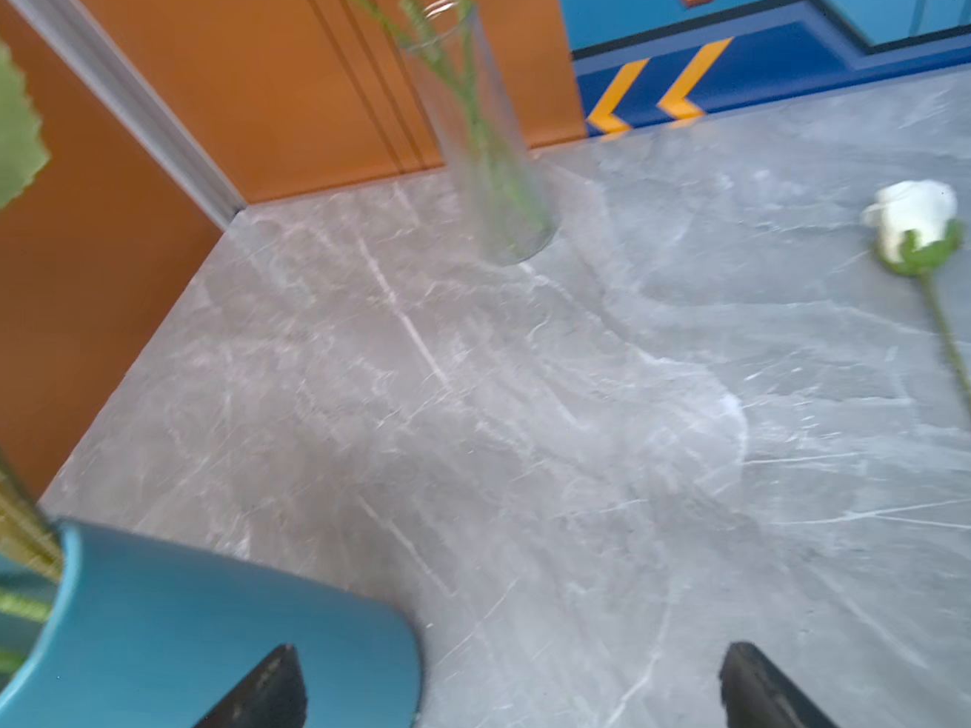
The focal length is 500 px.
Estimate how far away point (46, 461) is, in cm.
63.2
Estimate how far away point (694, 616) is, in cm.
29.0
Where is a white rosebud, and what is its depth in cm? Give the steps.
Location: (912, 204)
Opposite edges: (894, 184), (929, 244)
Span in pixels = √((929 - 894)² + (244 - 184)²) = 69 px
Actual span ≈ 4.6 cm
Depth = focal length · actual span / span in pixels = 500 · 4.6 / 69 = 33.3 cm
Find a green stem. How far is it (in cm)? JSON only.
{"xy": [957, 362], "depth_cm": 31.4}
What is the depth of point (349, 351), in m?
0.524
